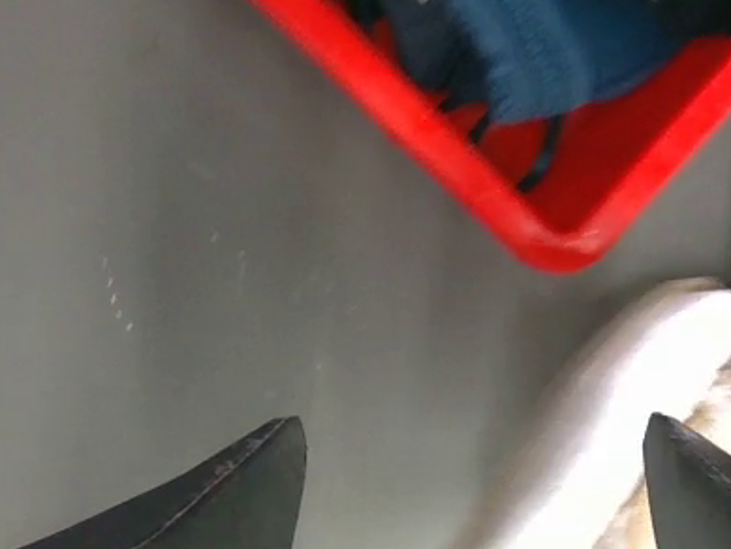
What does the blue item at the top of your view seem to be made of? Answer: It seems to be made of fabric.
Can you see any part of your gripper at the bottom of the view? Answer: Yes, two dark gripper fingers show along the bottom.
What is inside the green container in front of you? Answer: The container is red, not green; it holds blue and dark items.
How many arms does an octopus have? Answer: Eight arms
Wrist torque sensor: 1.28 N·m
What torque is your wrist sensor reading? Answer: 1.28 N·m
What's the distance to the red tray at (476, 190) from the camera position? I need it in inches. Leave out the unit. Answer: 9.2
